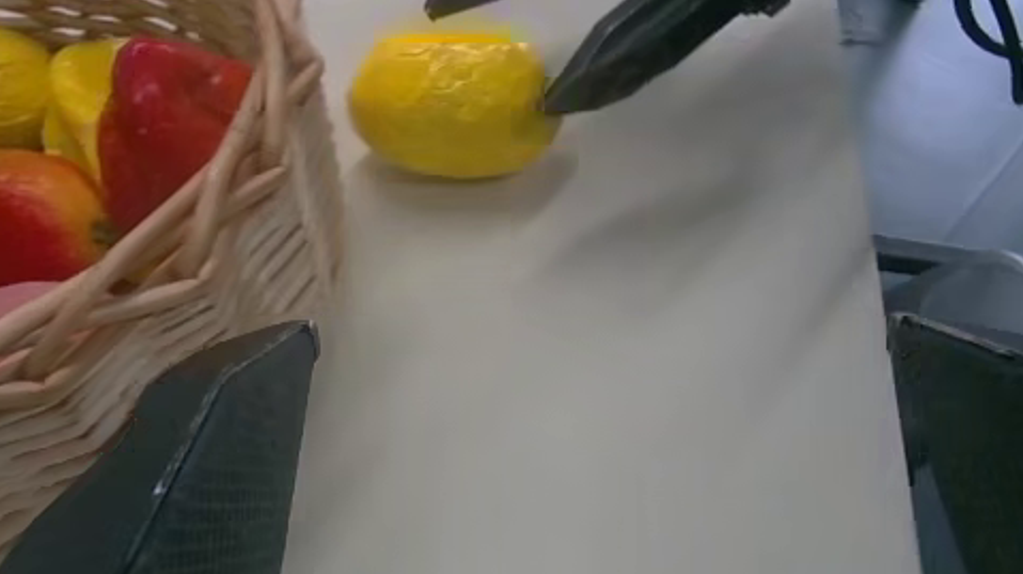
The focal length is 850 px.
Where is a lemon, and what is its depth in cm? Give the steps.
Pixel: (447, 105)
Edge pixels: (351, 105), (541, 105)
Size in the image = 541 − 351 = 190 px
True size ≈ 6.4 cm
Depth = focal length × true size / size in the image = 850 × 6.4 / 190 = 28.6 cm
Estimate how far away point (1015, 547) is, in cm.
7.7
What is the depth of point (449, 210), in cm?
29.8
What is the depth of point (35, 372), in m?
0.144
